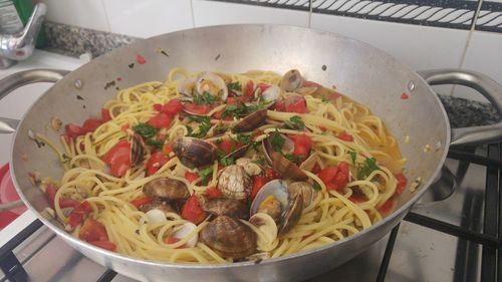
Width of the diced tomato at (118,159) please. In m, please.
around 0.022 meters

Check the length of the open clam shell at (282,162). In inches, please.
around 1.5 inches

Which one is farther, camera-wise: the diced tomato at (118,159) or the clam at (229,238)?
the diced tomato

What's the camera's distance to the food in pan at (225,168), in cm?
around 39.3 centimeters

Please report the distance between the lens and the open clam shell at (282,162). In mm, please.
around 389 millimeters

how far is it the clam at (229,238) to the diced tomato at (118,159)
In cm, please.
around 14.9 centimeters

